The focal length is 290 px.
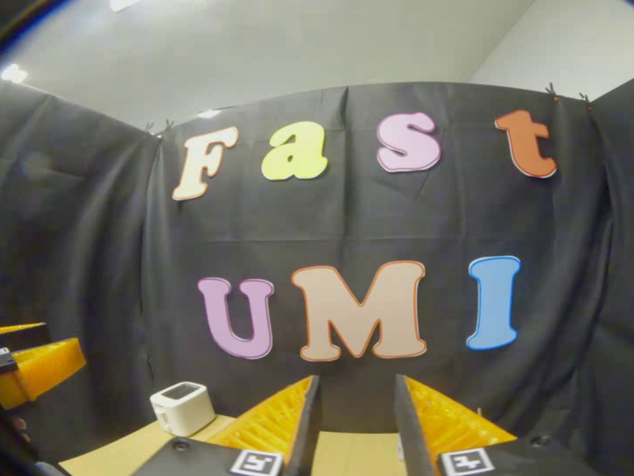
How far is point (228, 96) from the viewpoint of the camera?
4.701ft

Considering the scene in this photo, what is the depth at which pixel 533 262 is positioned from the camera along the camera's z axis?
0.649 m

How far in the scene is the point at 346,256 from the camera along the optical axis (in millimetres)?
788

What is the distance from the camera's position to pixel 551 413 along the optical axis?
0.527 m

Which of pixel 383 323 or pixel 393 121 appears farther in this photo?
pixel 393 121

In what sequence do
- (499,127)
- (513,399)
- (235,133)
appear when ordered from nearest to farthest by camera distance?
(513,399) → (499,127) → (235,133)

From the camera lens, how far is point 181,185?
0.987m

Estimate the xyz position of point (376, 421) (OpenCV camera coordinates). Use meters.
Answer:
(0.168, 0.659, 0.700)

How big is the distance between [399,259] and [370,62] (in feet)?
4.237

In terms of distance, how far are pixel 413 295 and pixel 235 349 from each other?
0.577m

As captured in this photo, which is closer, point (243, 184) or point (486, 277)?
point (486, 277)

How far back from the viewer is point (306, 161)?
87.7 centimetres

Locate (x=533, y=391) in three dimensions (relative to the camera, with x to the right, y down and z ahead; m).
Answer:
(0.680, 0.553, 0.574)

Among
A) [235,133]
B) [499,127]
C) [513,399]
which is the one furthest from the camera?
[235,133]

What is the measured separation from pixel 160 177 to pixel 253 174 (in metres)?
0.462

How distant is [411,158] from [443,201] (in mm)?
184

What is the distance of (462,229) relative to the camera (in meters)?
0.720

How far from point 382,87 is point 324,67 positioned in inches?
26.26

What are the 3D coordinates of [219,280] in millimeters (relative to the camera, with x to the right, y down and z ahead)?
(-309, 143, 838)

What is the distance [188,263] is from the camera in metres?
0.888

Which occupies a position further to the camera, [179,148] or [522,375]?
[179,148]

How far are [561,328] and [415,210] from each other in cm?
64.3

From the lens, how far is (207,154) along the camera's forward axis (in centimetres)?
99.4
